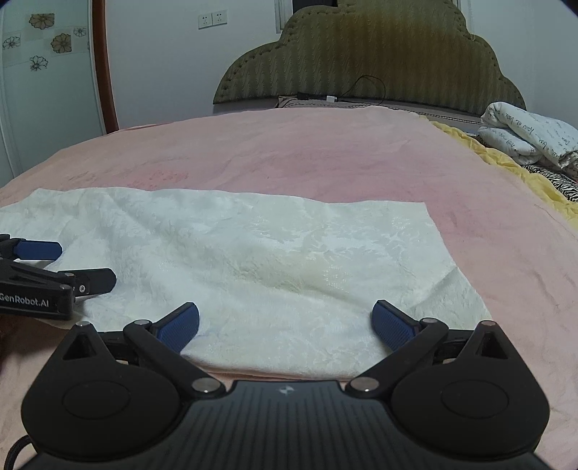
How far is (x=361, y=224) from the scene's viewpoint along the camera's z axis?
0.20m

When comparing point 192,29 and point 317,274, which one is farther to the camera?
point 192,29

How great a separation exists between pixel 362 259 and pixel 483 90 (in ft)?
6.69

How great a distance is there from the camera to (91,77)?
1.16m

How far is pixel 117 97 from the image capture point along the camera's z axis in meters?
1.40

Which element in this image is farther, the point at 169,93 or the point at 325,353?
the point at 169,93

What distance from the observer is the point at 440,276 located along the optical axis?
15.6 centimetres

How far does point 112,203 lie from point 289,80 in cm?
139.7

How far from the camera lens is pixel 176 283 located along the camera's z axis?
0.16 metres

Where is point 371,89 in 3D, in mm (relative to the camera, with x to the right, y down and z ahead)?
(496, -917, 1345)

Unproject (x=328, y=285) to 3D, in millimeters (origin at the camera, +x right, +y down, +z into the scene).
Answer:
(25, 24, 157)

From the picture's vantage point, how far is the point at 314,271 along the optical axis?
16.5cm

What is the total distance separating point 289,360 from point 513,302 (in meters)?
0.15

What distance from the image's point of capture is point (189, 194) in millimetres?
257

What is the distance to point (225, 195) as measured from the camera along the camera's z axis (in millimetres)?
249

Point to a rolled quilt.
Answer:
(531, 134)

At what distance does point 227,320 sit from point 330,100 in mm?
1423

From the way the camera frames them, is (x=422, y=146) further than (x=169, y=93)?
No
